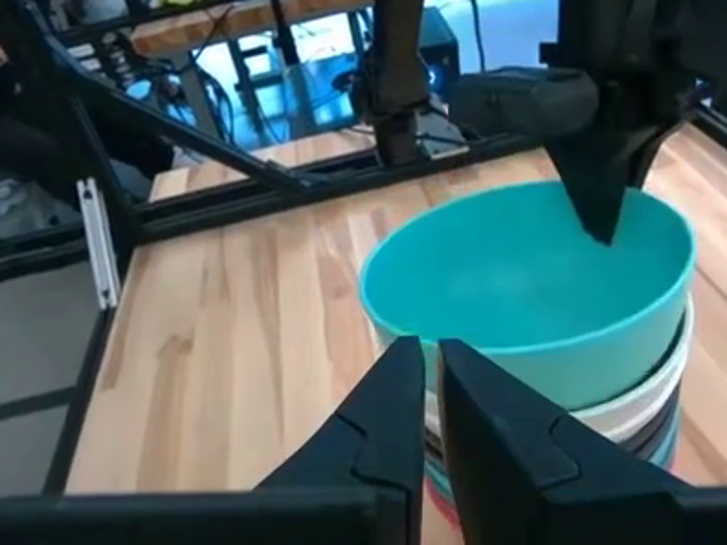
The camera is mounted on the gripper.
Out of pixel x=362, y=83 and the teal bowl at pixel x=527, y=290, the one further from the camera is pixel x=362, y=83.
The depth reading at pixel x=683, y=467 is 0.41 m.
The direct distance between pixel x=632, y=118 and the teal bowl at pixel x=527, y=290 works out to 0.12 m.
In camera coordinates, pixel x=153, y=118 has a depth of 0.67 m.
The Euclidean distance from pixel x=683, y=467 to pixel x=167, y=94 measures 1.73 m.
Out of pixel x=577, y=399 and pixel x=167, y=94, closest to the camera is pixel x=577, y=399.
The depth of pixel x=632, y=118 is 0.27 m.
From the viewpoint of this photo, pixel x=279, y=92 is 2.73 m away.
